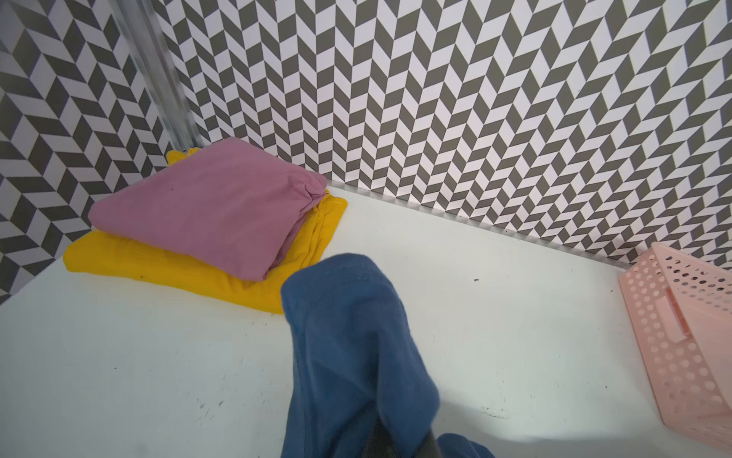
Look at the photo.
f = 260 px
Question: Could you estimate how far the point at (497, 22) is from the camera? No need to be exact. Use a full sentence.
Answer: From the viewpoint of this photo, the point at (497, 22) is 30cm away.

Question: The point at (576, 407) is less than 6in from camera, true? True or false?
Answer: False

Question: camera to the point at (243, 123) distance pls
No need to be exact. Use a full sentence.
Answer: The estimated depth of the point at (243, 123) from the camera is 44cm.

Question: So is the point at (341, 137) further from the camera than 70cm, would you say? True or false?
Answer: False

